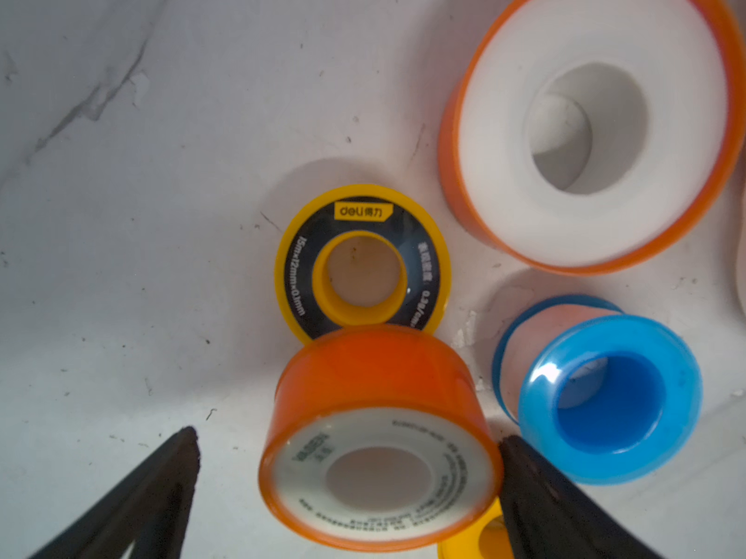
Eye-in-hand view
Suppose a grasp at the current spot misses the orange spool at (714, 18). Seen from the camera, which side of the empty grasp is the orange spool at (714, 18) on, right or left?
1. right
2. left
1
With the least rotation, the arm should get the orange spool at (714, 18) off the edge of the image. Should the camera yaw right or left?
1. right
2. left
2
